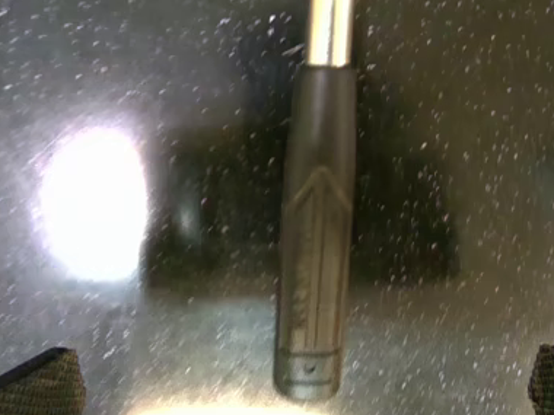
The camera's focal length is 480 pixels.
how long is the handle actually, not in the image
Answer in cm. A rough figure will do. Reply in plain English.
It comes to about 8 centimetres.

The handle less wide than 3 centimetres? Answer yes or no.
Yes.

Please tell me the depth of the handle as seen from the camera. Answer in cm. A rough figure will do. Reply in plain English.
Approximately 11 centimetres.

